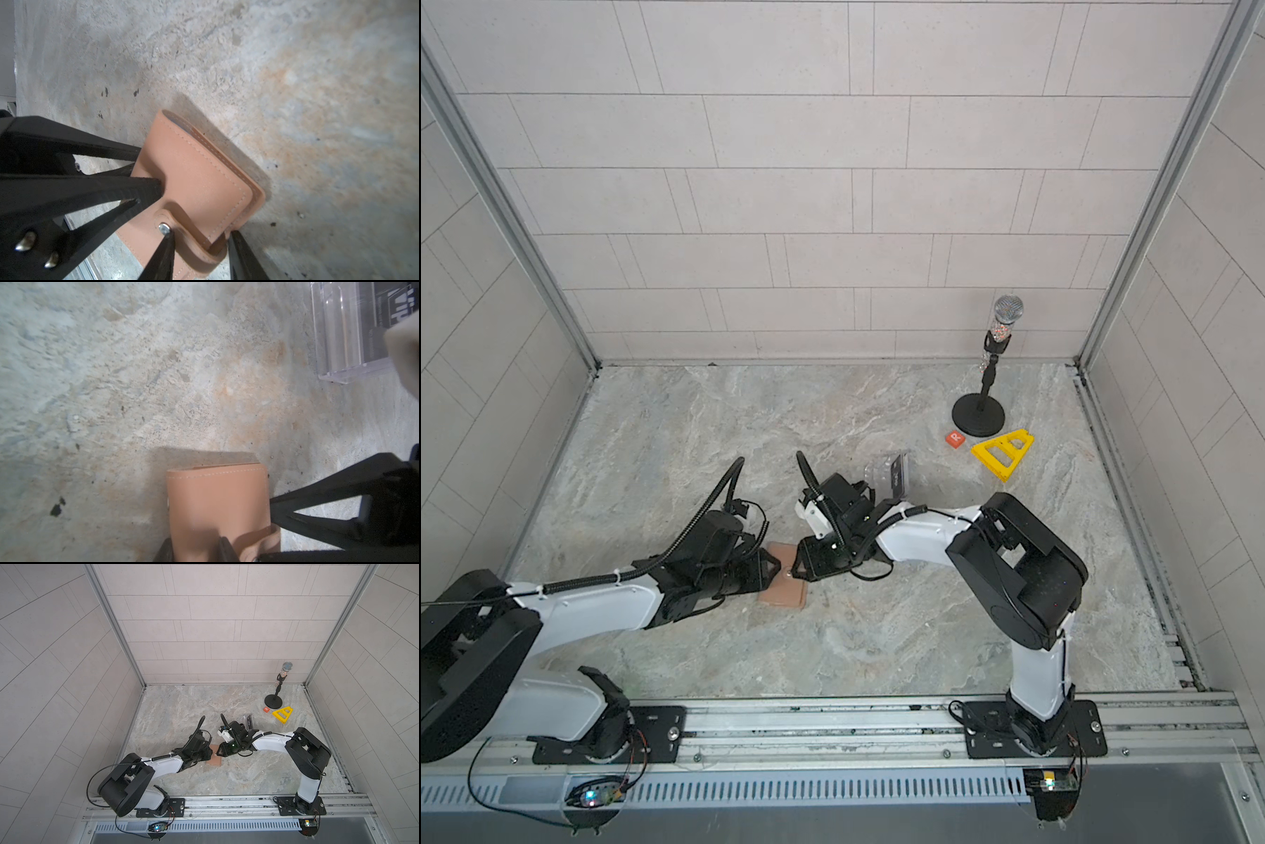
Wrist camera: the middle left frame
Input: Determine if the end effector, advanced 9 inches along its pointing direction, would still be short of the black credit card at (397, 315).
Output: No.
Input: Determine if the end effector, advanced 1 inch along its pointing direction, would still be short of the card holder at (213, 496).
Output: No.
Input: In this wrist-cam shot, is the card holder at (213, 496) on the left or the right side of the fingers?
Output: Right.
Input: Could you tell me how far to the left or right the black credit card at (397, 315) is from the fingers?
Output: 18.9 centimetres right.
